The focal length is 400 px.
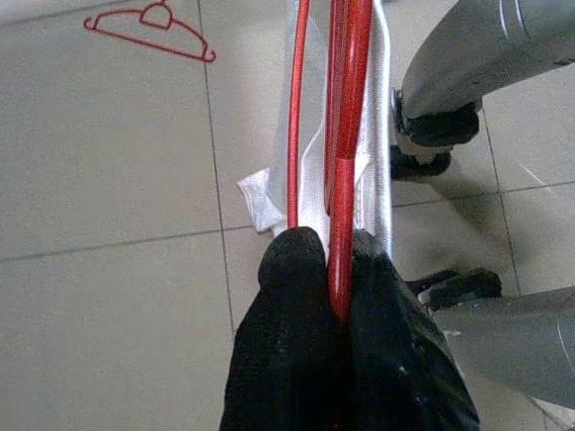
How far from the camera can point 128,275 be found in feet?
2.79

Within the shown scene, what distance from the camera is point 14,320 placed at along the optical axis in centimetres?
87.4

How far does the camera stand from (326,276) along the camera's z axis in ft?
0.24

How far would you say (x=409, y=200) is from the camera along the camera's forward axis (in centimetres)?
77.3

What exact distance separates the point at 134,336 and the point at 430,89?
735 mm

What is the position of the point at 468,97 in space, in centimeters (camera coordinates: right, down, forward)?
(18.9, -12.3, 41.3)

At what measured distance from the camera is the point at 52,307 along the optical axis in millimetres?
865

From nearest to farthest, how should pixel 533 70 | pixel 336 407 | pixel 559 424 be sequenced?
pixel 336 407
pixel 533 70
pixel 559 424

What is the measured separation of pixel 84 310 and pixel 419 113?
2.542ft

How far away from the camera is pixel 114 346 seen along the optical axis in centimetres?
83.7

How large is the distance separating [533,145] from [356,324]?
0.84 meters

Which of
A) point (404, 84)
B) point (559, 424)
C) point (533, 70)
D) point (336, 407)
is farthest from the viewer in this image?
point (559, 424)

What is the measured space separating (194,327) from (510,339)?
2.049 feet

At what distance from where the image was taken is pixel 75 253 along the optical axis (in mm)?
871

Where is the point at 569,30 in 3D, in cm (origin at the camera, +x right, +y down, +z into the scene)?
(19.0, -12.5, 26.5)

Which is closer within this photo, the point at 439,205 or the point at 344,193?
the point at 344,193

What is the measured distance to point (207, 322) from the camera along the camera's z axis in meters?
0.82

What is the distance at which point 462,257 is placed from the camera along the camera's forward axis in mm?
747

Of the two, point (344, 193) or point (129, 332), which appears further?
point (129, 332)

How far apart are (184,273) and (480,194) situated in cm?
61.1

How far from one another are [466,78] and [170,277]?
0.67m

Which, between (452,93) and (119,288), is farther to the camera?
(119,288)

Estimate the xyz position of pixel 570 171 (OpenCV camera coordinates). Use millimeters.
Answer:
(532, -82, 741)
